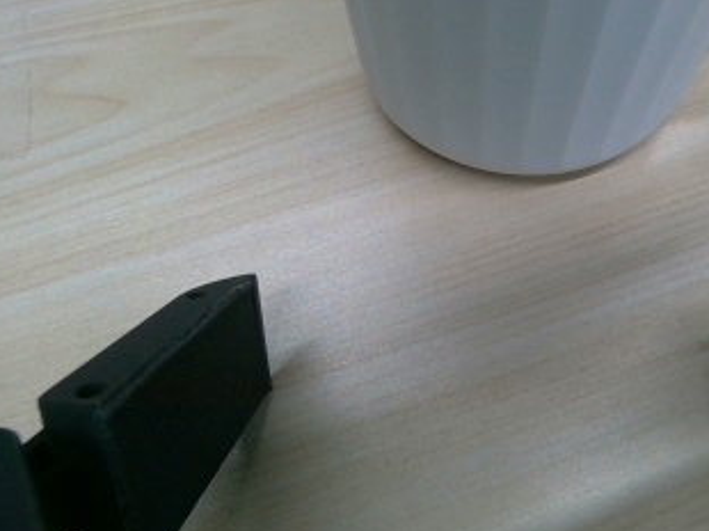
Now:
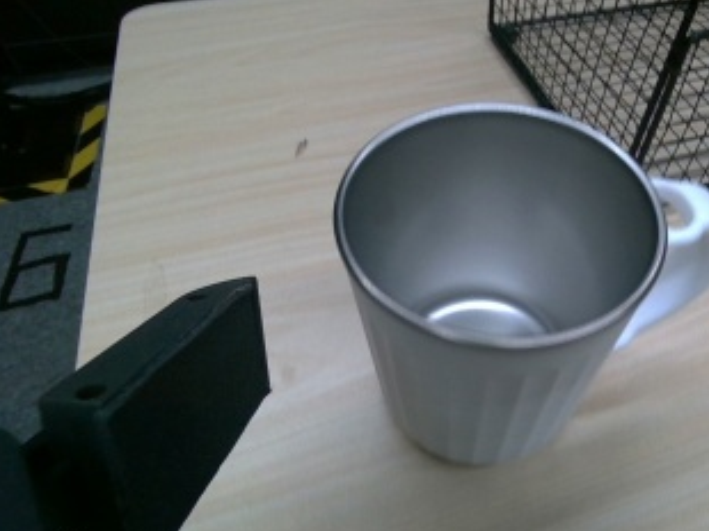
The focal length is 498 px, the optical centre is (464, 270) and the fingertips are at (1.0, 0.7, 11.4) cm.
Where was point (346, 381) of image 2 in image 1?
[318, 83]
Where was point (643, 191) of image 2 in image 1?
out of view
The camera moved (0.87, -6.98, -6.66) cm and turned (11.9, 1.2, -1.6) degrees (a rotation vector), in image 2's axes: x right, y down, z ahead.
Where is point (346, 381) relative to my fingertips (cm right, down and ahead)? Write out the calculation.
In image 1: (318, 83)
Lens distortion: small
With the camera's turn undone = (318, 83) rotated by (-11.9, -1.2, 1.6) degrees = (318, 189)
Shift in y = 189 - 381 = -192 px
Pixels from centre = 189 - 270 = -81 px
Depth = (focal length × move down - pixels from centre × move ahead) / shift = (498 × (-6.98) - (-81) × (-6.66)) / (-192) = (-3476.04 - 539.46) / (-192) = -4015.5 / (-192) = 20.9 cm
Right of the camera = (x - centre x) × depth / focal length = (346 - 464) × 20.9 / 498 = -5.0 cm
Down from the camera = (y - centre y) × depth / focal length = (381 - 270) × 20.9 / 498 = 4.7 cm
From the fingertips = (right, down, depth) - fingertips = (-5.0, 4.7, 20.9) - (1.0, 0.7, 11.4) = (-6.0, 4.0, 9.5) cm
If I closed now, would that point be between the fingertips? no
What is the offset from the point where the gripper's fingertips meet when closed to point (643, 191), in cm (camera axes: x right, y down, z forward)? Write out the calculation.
In image 1: out of view, so can't triangulate
Estimated depth ≈ 14.4 cm
Right of the camera = (x - centre x) × depth / focal length = (643 - 464) × 14.4 / 498 = 5.2 cm
Down from the camera = (y - centre y) × depth / focal length = (191 - 270) × 14.4 / 498 = -2.3 cm
From the fingertips = (right, down, depth) - fingertips = (5.2, -2.3, 14.4) - (1.0, 0.7, 11.4) = (4.2, -3.0, 3.0) cm
If I closed now, would that point be between the fingertips? no
